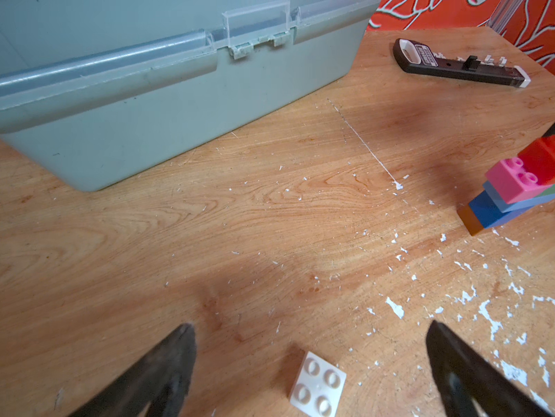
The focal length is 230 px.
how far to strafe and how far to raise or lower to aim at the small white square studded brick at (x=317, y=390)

Right: 6 millimeters and down: 97 millimeters.

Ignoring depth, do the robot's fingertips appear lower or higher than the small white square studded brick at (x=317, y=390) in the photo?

Higher.

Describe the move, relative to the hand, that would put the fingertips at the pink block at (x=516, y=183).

Right: 176 millimeters, up: 12 millimeters and forward: 121 millimeters.

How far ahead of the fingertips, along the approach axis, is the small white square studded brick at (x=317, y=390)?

29 millimeters.

